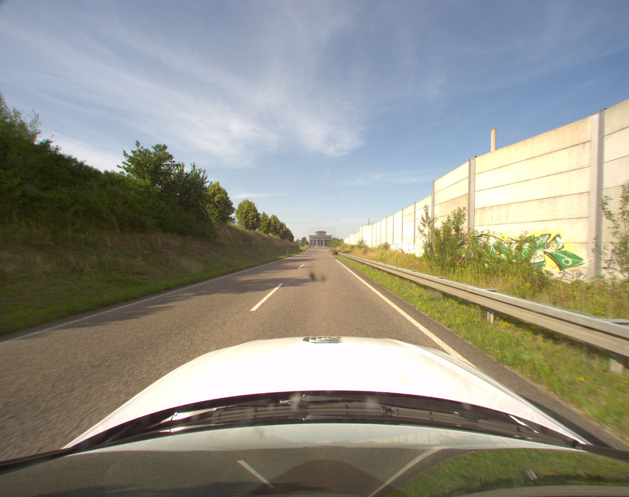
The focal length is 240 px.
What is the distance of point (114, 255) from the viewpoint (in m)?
12.0

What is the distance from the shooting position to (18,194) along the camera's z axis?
9571mm

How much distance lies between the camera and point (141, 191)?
16.6 m

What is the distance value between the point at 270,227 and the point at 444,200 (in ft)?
179

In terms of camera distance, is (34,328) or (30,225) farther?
(30,225)

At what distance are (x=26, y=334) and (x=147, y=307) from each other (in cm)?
206

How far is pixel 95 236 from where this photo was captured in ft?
38.6

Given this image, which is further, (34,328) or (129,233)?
(129,233)

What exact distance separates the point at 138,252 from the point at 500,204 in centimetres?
2049

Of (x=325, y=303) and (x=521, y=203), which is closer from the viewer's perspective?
(x=325, y=303)

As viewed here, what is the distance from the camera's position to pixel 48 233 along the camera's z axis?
398 inches

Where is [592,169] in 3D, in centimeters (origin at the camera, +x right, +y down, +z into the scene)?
(1081, -304, 929)

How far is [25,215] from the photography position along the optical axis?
10.2m

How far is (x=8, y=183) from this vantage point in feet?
31.9

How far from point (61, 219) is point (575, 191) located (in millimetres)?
23074

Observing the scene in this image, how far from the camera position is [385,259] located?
20.9 meters

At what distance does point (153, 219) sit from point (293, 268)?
1049 cm

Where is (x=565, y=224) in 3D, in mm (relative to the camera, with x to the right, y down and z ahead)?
(10541, -963, 10046)

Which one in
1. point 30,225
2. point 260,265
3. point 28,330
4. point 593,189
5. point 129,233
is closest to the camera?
point 28,330

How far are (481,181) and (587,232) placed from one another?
5300 millimetres

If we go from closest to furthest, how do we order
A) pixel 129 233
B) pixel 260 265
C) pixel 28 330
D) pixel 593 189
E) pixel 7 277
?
pixel 28 330 < pixel 7 277 < pixel 593 189 < pixel 129 233 < pixel 260 265

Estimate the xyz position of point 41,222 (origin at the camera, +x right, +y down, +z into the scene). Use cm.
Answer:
(-1245, -109, 1056)

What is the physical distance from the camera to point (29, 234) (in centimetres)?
923
